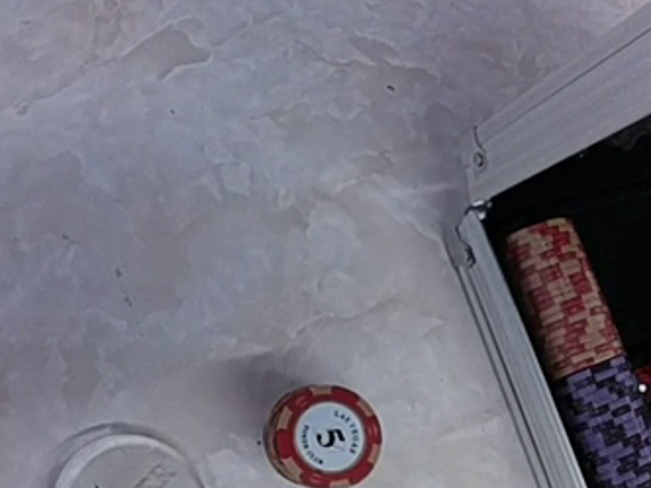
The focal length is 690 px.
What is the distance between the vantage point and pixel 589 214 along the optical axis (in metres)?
0.321

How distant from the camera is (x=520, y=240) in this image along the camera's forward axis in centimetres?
30.0

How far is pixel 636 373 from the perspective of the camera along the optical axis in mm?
306

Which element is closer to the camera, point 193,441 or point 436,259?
point 193,441

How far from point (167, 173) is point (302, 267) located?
7.5 centimetres

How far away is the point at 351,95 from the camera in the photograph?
35.4 cm

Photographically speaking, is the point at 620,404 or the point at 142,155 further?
the point at 142,155

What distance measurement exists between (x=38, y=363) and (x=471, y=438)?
0.187 metres

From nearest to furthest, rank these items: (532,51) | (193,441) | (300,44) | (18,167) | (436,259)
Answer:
(193,441)
(18,167)
(436,259)
(300,44)
(532,51)

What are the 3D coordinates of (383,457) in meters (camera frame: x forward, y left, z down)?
(0.283, -0.023, 0.090)

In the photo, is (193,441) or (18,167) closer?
(193,441)

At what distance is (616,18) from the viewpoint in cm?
43.8

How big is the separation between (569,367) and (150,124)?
0.220 metres

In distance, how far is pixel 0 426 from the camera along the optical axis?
251 mm

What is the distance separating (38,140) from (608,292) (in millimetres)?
286

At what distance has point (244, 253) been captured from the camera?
1.002ft

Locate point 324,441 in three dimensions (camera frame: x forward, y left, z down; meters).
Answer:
(0.248, 0.001, 0.072)

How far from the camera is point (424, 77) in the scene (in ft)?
1.219

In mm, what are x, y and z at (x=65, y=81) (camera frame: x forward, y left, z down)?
(318, 128, -77)

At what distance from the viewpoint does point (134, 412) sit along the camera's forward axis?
0.267 m

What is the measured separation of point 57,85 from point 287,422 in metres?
0.195

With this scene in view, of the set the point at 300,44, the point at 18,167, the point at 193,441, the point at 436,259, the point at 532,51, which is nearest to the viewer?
the point at 193,441

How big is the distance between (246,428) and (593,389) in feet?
0.478
